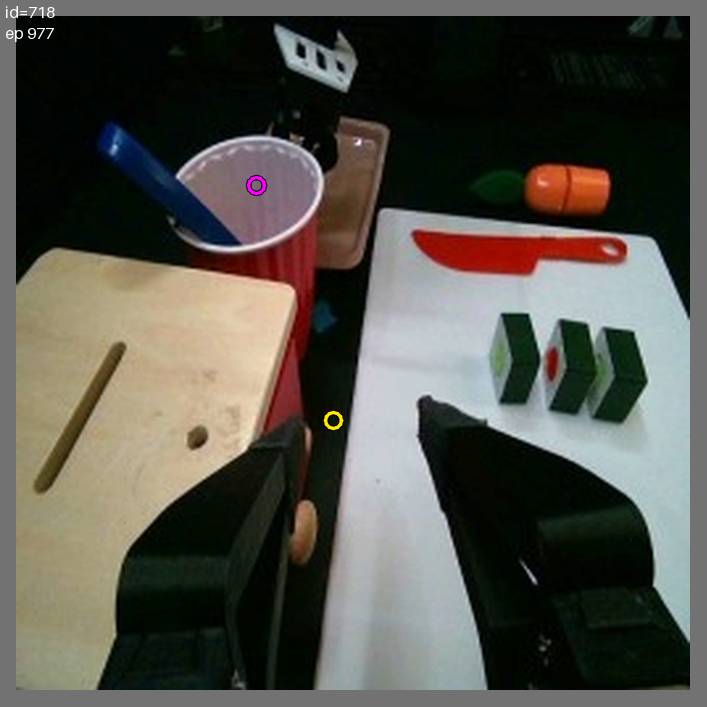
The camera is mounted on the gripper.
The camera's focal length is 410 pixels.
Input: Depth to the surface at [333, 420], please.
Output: I'd say 278 mm.
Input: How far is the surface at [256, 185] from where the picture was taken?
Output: Its depth is about 282 mm.
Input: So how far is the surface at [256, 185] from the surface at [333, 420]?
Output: Around 133 mm.
